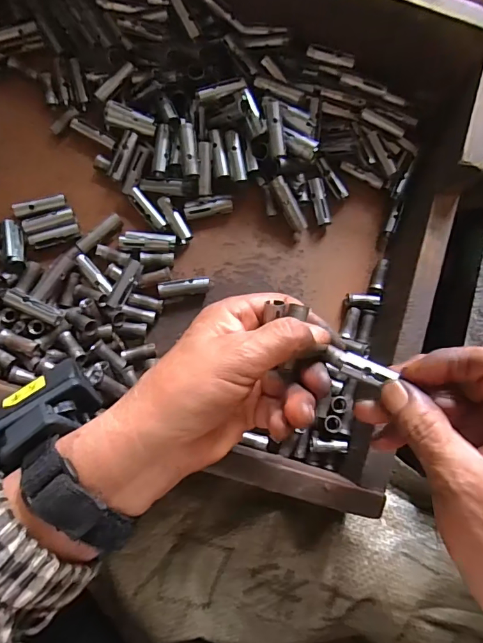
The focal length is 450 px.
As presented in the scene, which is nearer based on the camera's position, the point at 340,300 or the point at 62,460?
the point at 62,460

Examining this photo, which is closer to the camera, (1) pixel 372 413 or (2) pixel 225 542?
(1) pixel 372 413

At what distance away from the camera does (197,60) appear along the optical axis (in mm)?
323

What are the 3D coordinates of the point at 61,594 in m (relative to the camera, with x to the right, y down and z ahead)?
(-0.089, 0.135, 0.224)

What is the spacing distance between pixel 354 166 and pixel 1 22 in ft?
0.963

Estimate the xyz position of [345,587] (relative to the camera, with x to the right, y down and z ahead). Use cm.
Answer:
(7.1, 18.2, 31.0)

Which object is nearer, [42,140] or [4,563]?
[4,563]

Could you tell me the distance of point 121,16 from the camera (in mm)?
340

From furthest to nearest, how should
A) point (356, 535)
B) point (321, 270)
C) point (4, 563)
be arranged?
point (321, 270) → point (356, 535) → point (4, 563)

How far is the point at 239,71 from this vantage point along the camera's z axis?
13.13 inches

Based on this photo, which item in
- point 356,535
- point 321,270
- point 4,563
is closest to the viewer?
point 4,563

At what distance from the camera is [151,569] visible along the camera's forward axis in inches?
12.31

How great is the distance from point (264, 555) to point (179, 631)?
7.5cm

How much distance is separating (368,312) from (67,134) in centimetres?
26.6

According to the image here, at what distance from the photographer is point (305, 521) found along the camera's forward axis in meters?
0.328

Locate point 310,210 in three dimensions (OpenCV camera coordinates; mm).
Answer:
(54, -87, 354)

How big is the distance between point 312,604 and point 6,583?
0.672ft

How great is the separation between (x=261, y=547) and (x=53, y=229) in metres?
0.274

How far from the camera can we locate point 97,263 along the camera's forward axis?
1.085 ft

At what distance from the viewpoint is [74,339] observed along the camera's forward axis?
310 mm

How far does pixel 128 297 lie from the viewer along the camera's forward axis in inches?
12.80

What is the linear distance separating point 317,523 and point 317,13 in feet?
2.094

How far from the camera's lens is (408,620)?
31.2 cm
